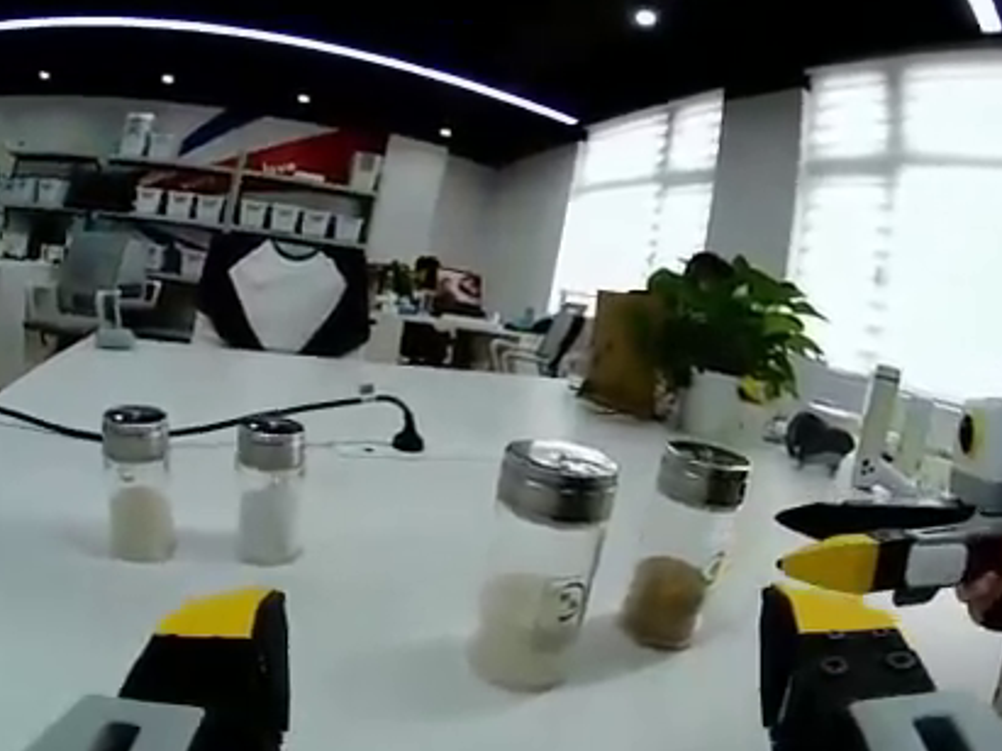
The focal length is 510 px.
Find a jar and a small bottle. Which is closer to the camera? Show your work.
Jar: pixel (557, 484), depth ≈ 20.9 cm
Small bottle: pixel (271, 442), depth ≈ 26.9 cm
Comparison: 20.9 < 26.9
Closer: jar
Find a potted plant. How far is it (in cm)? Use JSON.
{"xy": [725, 325], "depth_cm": 91.8}
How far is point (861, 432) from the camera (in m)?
0.938
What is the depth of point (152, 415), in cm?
24.2
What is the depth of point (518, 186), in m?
5.225
